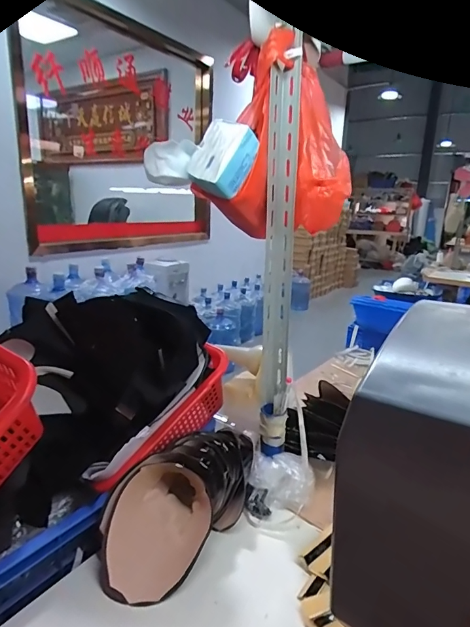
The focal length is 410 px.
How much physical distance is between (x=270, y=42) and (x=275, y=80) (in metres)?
0.047

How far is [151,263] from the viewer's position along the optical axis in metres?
2.725

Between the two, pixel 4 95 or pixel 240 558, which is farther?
pixel 4 95

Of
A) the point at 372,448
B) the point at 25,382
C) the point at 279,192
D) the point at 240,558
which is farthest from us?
the point at 279,192

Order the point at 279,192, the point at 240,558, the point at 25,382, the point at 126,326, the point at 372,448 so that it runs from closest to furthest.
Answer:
the point at 372,448 → the point at 25,382 → the point at 240,558 → the point at 279,192 → the point at 126,326

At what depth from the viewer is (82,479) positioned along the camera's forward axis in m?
0.591

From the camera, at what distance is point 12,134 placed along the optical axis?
2.248 m

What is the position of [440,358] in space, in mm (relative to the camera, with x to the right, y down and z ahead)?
(74, 16, 146)

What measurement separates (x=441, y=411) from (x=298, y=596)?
500 millimetres

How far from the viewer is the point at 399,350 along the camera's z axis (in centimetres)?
15.3

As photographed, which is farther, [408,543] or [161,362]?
[161,362]

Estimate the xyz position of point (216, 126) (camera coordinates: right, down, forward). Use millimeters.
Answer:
(-25, -256, 558)

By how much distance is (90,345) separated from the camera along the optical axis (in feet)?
2.301

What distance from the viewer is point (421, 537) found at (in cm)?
15.2

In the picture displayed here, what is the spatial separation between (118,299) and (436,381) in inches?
24.01

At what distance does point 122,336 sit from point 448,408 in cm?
63.2

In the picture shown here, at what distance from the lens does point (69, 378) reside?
0.718 metres

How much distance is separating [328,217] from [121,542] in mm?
535

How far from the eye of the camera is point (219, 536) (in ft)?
1.960

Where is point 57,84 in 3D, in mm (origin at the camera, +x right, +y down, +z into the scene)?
(-1022, -1315, 2346)

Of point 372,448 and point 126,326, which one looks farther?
point 126,326

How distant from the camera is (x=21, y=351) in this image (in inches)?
27.29

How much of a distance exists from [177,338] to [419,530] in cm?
56.2
